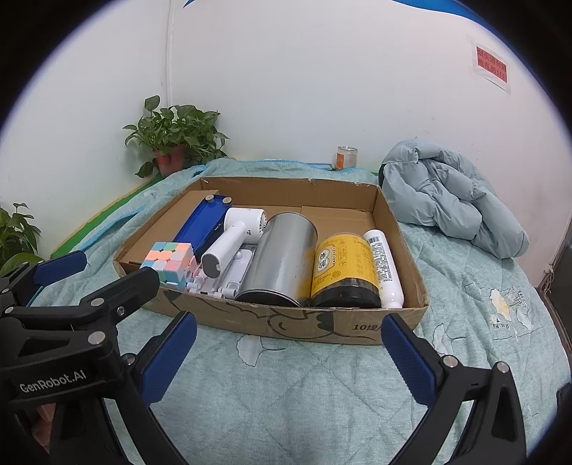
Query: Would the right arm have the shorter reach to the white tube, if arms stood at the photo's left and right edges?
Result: Yes.
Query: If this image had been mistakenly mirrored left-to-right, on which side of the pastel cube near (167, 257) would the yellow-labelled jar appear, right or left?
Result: Left.
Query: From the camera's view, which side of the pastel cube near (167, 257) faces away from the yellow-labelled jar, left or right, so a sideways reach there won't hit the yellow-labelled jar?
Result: Left.
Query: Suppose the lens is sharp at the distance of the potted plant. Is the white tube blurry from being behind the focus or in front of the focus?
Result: In front of the focus.
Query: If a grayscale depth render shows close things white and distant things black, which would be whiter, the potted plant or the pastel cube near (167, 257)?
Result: The pastel cube.
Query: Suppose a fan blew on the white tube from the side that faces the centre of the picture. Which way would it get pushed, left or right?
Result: Right.
